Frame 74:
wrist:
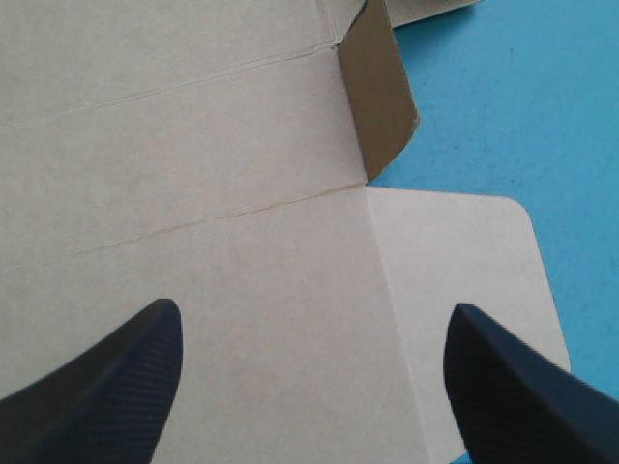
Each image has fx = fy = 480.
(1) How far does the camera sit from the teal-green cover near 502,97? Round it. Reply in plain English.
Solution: Looking through the camera, the teal-green cover near 502,97 is about 32 cm away.
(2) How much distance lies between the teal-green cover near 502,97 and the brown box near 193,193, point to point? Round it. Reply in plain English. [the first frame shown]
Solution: From the teal-green cover near 502,97 to the brown box near 193,193 it is 22 cm.
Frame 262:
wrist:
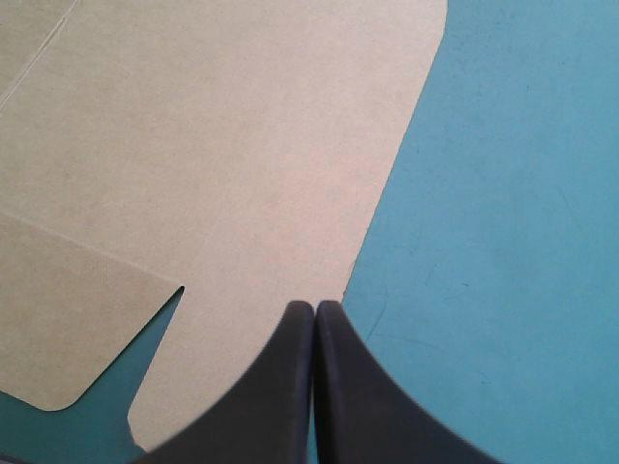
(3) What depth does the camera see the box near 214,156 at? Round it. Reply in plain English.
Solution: The box near 214,156 is at a depth of 35 cm.
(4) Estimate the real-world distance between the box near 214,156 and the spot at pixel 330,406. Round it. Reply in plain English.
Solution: The box near 214,156 and the spot at pixel 330,406 are 29 cm apart.
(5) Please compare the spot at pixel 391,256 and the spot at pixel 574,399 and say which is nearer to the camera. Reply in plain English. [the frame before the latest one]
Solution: Between the spot at pixel 391,256 and the spot at pixel 574,399, the one that comes first in depth is the spot at pixel 574,399.
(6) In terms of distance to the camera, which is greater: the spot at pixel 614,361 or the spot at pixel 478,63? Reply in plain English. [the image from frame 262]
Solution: From the camera's viewpoint, the farther of the spot at pixel 614,361 and the spot at pixel 478,63 is the spot at pixel 478,63.
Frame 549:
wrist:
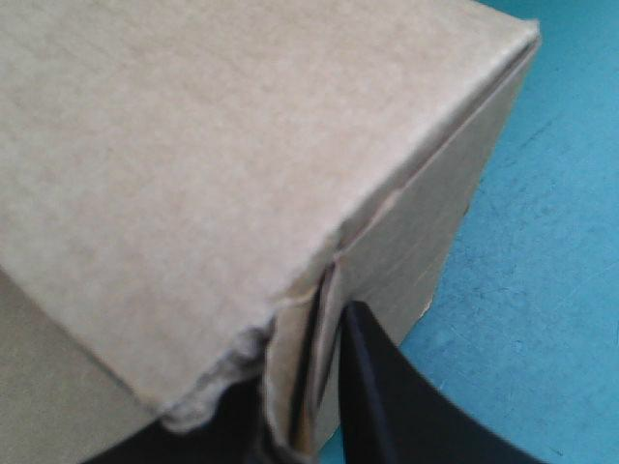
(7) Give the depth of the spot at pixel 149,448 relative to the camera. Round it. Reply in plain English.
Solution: The z-distance from the camera to the spot at pixel 149,448 is 6 cm.
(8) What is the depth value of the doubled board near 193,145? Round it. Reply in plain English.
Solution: The camera is separated from the doubled board near 193,145 by 9 cm.
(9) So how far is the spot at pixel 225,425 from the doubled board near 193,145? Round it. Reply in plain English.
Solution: The distance separating the spot at pixel 225,425 and the doubled board near 193,145 is roughly 5 cm.
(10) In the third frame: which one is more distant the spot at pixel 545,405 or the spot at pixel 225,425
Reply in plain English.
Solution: From the camera's viewpoint, the farther of the spot at pixel 545,405 and the spot at pixel 225,425 is the spot at pixel 545,405.
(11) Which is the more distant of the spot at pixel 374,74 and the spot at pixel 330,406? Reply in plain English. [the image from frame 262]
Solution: Measured from the camera, the farther of the spot at pixel 374,74 and the spot at pixel 330,406 is the spot at pixel 374,74.
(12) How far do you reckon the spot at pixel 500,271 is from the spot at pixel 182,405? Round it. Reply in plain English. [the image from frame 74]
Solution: As the crow flies, the spot at pixel 500,271 to the spot at pixel 182,405 is 22 cm.
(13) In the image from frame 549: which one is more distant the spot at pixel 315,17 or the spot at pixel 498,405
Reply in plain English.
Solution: Of the spot at pixel 315,17 and the spot at pixel 498,405, the more distant from the viewpoint is the spot at pixel 498,405.
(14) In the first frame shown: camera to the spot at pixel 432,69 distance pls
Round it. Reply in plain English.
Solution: The distance between the lens and the spot at pixel 432,69 is 33 cm.
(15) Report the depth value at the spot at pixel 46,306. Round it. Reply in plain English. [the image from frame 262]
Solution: The photo places the spot at pixel 46,306 at a depth of 31 cm.
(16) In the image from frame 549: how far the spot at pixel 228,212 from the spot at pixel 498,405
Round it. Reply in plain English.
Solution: The spot at pixel 228,212 and the spot at pixel 498,405 sit about 20 cm from each other.
